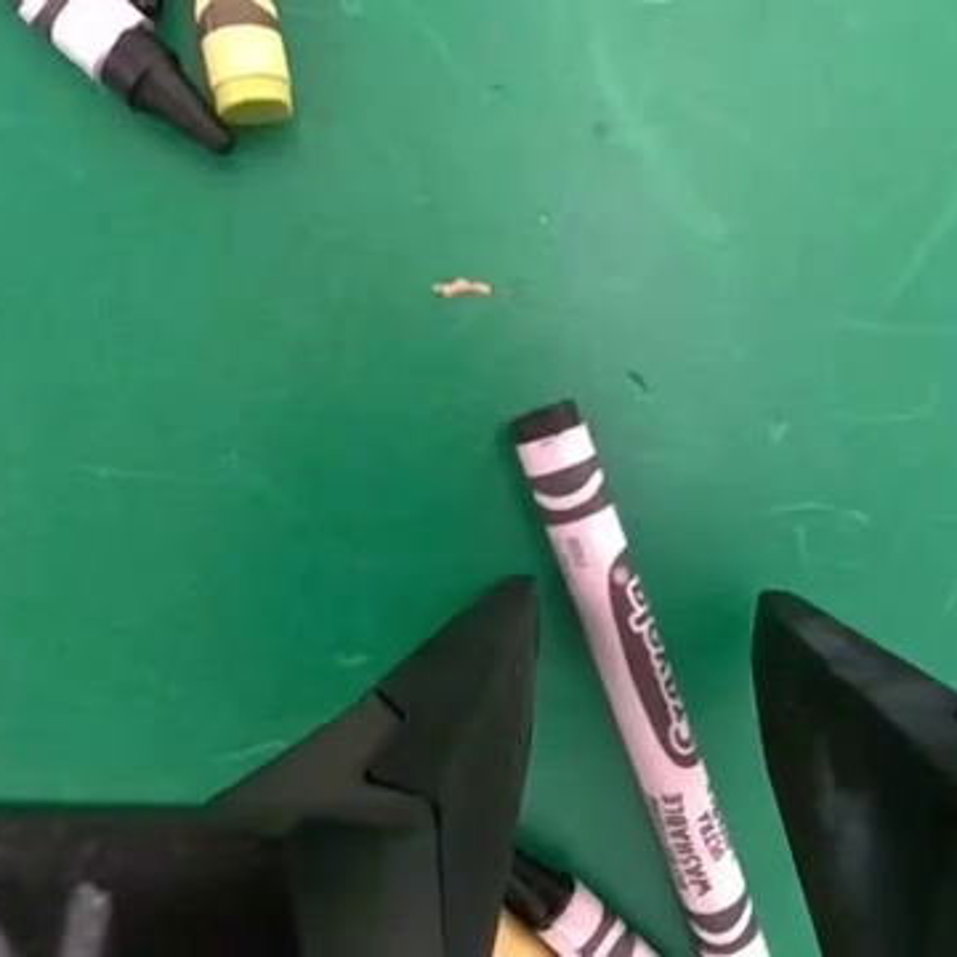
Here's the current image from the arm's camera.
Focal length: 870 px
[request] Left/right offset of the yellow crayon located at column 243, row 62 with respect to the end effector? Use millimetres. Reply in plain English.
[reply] The sideways correction needed to align the end effector with the yellow crayon located at column 243, row 62 is 41 mm left.
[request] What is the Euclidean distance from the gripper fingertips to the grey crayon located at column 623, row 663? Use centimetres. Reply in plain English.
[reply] From the end effector fingertips to the grey crayon located at column 623, row 663 it is 1.1 cm.
